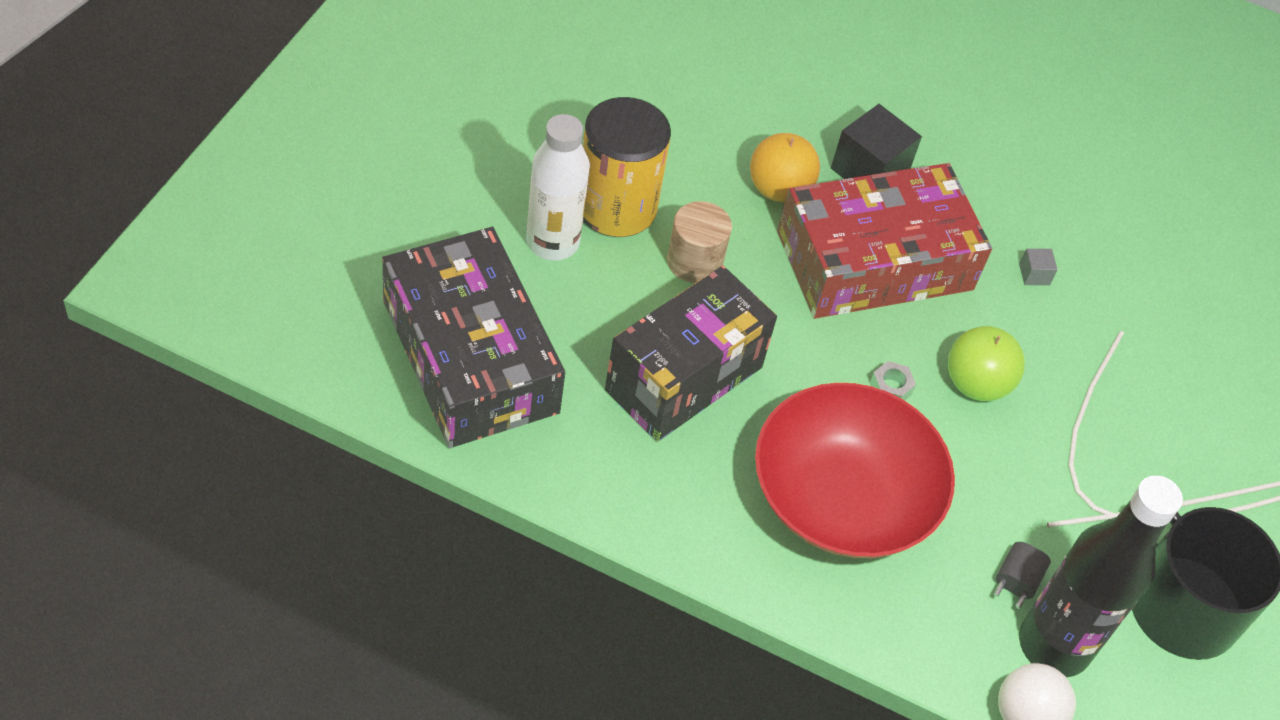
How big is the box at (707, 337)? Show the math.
Physical size ≈ 14.4 cm
Edge pixels: (617, 402), (760, 301)
Size in the image = √((760 - 617)² + (402 - 301)²) = 175 px
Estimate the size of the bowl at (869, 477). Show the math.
Physical size ≈ 16.1 cm
Edge pixels: (763, 425), (945, 515)
Size in the image = √((945 - 763)² + (515 - 425)²) = 203 px
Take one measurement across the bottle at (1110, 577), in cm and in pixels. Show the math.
Physical size ≈ 5.8 cm
Edge pixels: (1069, 550), (1139, 597)
Size in the image = √((1139 - 1069)² + (597 - 550)²) = 84 px
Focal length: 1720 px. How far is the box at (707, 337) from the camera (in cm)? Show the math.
Distance = focal length · physical size / size in the image = 1720 · 14.4 / 175 = 141.5 cm
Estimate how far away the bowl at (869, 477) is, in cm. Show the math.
Distance = focal length · physical size / size in the image = 1720 · 16.1 / 203 = 136.4 cm
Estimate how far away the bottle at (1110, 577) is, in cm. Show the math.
Distance = focal length · physical size / size in the image = 1720 · 5.8 / 84 = 118.8 cm
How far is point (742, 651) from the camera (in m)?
2.027
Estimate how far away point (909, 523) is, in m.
1.381
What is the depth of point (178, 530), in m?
2.037
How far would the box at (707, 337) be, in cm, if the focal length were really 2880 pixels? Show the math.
Distance = focal length · physical size / size in the image = 2880 · 14.4 / 175 = 237.0 cm
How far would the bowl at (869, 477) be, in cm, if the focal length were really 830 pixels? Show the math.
Distance = focal length · physical size / size in the image = 830 · 16.1 / 203 = 65.8 cm
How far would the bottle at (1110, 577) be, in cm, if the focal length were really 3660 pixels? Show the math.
Distance = focal length · physical size / size in the image = 3660 · 5.8 / 84 = 252.7 cm
